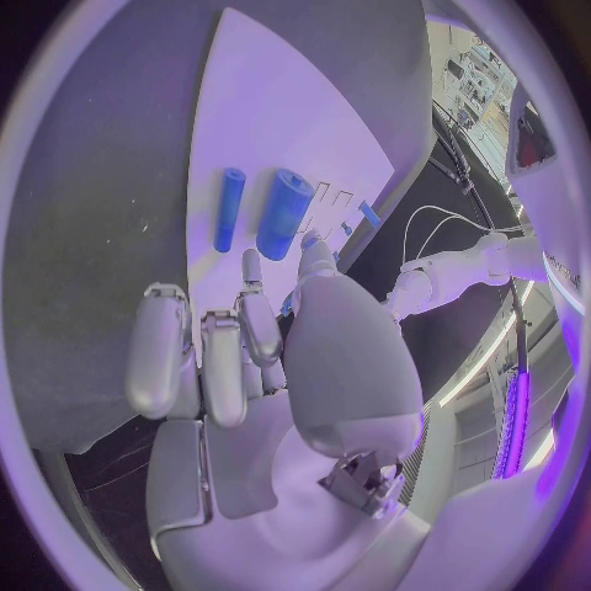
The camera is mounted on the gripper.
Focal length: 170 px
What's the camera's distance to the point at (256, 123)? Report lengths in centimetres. The point at (256, 123) sits 7.9 cm from the camera.
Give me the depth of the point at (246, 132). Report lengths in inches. Relative to the camera, the point at (246, 132) sits at a depth of 3.1 in.
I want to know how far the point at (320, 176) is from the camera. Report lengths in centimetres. The camera sees the point at (320, 176) at a depth of 15.5 cm.
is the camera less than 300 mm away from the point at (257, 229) yes
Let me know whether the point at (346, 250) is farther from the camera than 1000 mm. no
